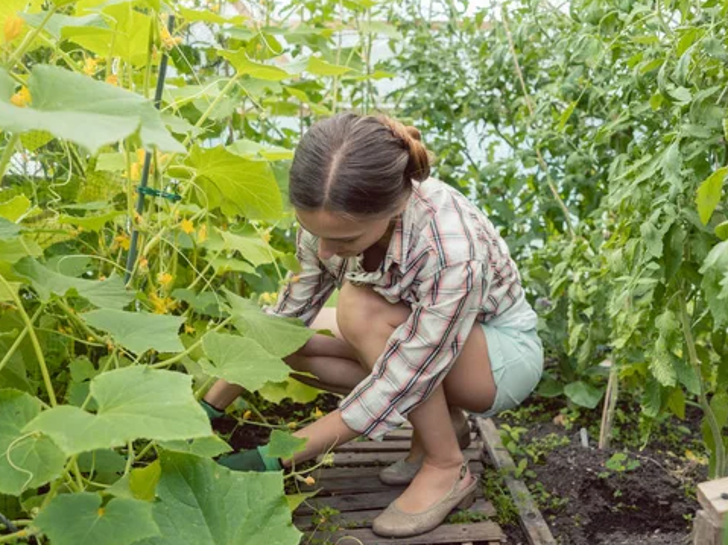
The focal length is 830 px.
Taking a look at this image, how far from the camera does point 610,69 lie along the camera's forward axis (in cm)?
240

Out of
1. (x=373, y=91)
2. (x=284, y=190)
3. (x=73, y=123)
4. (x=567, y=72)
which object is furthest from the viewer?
(x=373, y=91)

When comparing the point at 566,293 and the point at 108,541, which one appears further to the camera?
the point at 566,293

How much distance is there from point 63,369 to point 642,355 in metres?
1.41

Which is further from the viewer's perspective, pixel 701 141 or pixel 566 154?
pixel 566 154

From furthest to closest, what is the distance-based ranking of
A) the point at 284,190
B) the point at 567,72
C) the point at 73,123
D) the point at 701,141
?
the point at 567,72 > the point at 284,190 > the point at 701,141 > the point at 73,123

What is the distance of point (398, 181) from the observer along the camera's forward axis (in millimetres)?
1784

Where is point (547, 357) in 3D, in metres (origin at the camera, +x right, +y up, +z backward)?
(0.68, -0.31, -3.04)

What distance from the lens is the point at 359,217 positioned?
1753 mm

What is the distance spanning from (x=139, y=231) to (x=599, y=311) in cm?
136

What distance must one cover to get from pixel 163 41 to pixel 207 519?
2.97ft

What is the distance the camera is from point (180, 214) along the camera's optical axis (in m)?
2.03

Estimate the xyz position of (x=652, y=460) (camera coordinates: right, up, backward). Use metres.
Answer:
(0.86, -0.56, -2.43)

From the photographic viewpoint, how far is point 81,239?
6.36 ft

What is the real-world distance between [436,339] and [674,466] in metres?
0.99

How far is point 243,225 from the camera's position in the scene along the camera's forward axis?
6.97 feet

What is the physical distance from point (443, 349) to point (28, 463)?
1.02 m

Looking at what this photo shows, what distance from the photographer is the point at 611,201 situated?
1.91m

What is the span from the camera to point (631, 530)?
83.1 inches

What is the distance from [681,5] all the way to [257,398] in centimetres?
170

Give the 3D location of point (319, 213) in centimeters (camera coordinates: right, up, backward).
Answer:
(-9, 12, -174)

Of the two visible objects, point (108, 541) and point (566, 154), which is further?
point (566, 154)

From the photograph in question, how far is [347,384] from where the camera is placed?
228 centimetres
